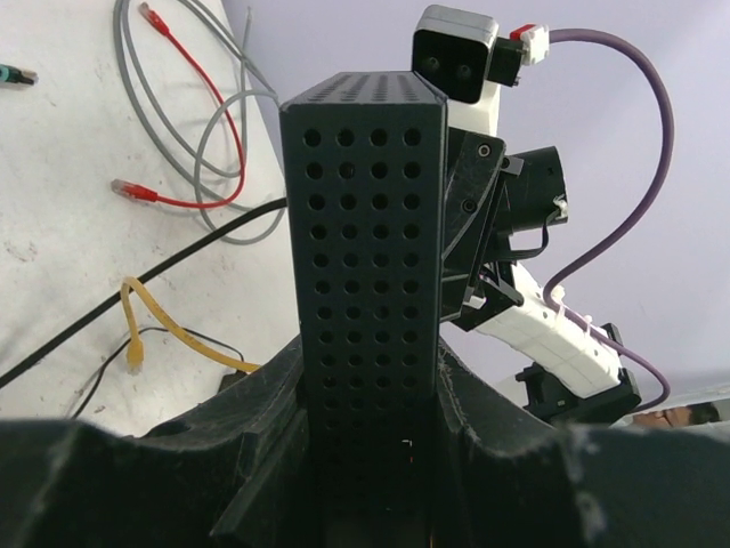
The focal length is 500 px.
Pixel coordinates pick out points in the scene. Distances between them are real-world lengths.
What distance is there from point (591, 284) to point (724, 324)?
0.253 meters

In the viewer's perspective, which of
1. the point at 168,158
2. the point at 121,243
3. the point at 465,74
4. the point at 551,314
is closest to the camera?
the point at 465,74

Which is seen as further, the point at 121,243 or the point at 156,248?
the point at 156,248

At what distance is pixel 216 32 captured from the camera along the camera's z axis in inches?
30.45

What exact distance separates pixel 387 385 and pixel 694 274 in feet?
3.098

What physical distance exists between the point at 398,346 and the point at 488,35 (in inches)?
8.58

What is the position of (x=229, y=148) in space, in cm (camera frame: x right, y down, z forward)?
(-19.7, -18.3, 73.7)

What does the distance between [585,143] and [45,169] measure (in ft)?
2.456

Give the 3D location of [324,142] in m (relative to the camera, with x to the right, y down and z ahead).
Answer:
(-0.006, -0.020, 0.075)

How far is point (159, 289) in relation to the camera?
1.777ft

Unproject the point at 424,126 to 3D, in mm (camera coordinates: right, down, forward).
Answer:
(9, -22, 73)

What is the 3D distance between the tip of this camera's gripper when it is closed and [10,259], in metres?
0.381

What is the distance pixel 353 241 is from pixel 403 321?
0.017 m

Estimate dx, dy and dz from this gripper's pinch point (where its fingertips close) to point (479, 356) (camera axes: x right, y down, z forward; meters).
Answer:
(0.216, 0.139, 0.778)

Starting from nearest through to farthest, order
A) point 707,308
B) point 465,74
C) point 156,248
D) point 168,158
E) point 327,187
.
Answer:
point 327,187 → point 465,74 → point 156,248 → point 168,158 → point 707,308

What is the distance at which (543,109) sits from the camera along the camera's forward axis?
0.798 meters

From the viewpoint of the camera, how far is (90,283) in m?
0.465

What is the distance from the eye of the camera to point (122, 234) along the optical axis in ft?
1.689

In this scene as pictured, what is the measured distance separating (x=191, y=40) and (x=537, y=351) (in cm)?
62.5

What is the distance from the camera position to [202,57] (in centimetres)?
72.3

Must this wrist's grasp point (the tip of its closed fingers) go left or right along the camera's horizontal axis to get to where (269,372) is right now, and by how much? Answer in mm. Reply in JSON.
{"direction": "left", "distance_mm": 23}

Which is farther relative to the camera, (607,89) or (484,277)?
(607,89)

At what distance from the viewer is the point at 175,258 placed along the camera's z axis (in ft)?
1.851

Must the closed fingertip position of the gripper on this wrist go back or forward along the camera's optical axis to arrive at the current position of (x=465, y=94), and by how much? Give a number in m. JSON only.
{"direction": "forward", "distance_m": 0.124}

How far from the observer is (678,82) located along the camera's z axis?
2.456 feet

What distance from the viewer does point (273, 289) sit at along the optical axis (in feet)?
2.487

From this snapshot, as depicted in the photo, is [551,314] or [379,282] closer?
[379,282]
